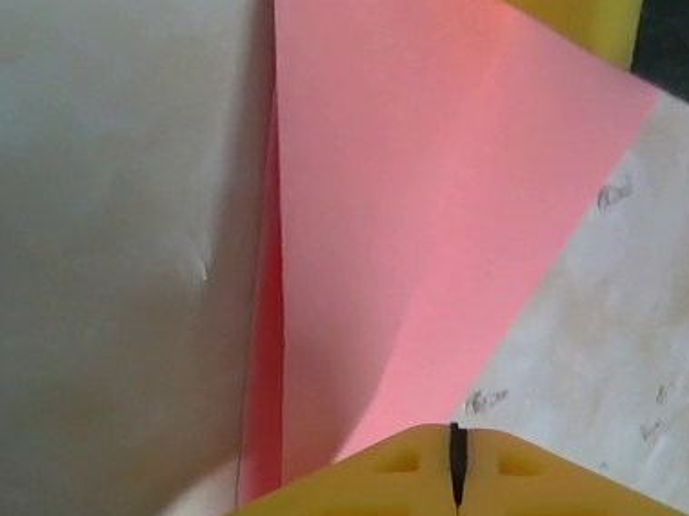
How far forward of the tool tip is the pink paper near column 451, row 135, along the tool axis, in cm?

4.1

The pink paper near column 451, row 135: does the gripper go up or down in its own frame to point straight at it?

up

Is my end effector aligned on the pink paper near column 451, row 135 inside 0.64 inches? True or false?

false

